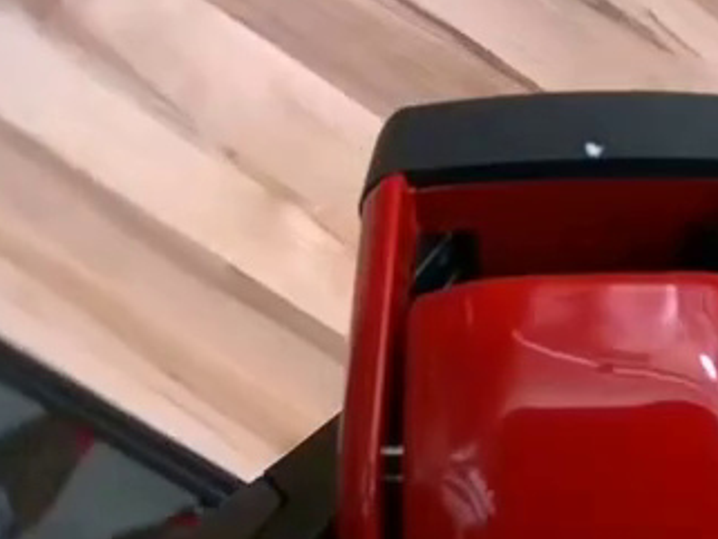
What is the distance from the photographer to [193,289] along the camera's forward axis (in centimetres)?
34.1

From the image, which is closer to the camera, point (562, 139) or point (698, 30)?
point (562, 139)

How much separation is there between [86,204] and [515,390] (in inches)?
12.22

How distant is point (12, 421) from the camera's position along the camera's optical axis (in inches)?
15.42

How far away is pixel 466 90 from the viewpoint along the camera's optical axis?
0.911 ft

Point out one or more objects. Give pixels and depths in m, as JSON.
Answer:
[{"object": "stapler", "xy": [589, 401], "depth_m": 0.057}]

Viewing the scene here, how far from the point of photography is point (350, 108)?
0.29 metres

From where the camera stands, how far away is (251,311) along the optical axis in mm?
337

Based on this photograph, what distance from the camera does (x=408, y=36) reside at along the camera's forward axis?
27.7 cm

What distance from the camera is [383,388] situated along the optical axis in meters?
0.07

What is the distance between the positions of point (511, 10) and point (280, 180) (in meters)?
0.12

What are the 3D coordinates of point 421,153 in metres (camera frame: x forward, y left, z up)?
(0.077, -0.007, 0.012)

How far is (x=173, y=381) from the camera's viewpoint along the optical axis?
36.2 cm

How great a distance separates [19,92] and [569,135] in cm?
30.5

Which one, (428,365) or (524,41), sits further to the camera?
(524,41)

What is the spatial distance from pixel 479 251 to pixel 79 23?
276mm

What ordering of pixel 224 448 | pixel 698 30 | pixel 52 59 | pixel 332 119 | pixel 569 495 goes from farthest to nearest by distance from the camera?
pixel 224 448, pixel 52 59, pixel 332 119, pixel 698 30, pixel 569 495

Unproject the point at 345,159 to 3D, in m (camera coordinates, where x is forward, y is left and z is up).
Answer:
(0.301, 0.004, 0.044)
